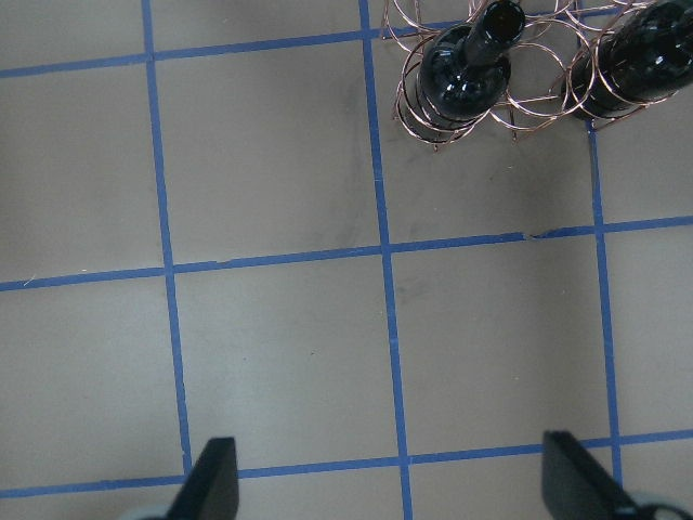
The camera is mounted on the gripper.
What's the depth of point (289, 171) in this frame?
(A) 283 millimetres
(B) 557 millimetres
Answer: B
From where this photo was taken, how far away is point (155, 192)?
(A) 559 millimetres
(B) 1213 millimetres
(C) 2631 millimetres
Answer: A
Between point (266, 492) and point (670, 55), which is at greater depth?
(A) point (670, 55)
(B) point (266, 492)
Answer: B
What's the distance to point (109, 417) from the camera position?
(A) 1782 millimetres
(B) 1217 millimetres
(C) 830 millimetres
(D) 567 millimetres
Answer: D
